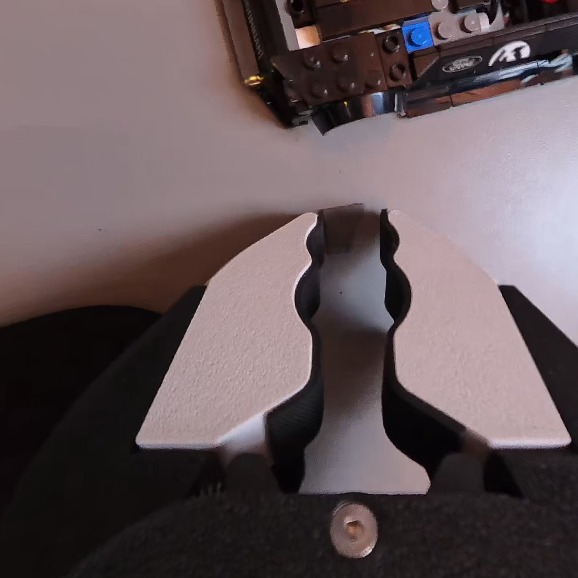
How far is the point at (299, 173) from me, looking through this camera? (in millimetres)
143
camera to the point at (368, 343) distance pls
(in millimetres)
152
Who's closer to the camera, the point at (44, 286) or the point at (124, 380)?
point at (124, 380)
